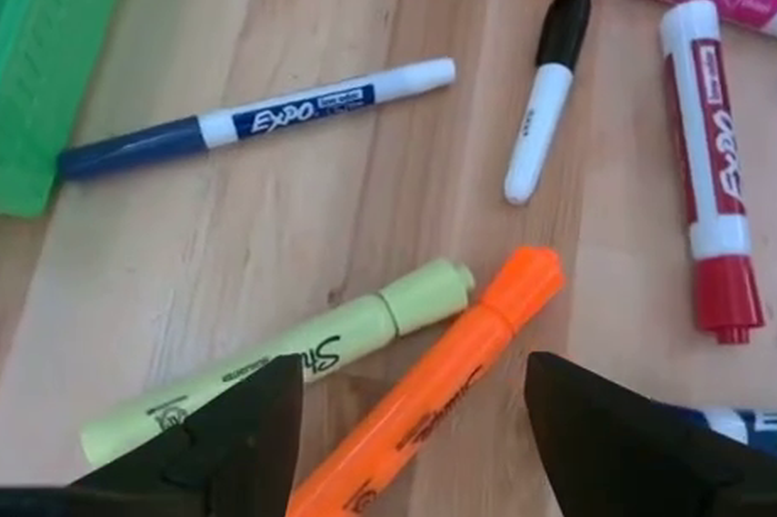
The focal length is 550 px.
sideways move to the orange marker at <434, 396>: Right by 0.9 cm.
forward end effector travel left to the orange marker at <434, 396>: 4.2 cm.
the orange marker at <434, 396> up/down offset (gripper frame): Down by 2.9 cm.
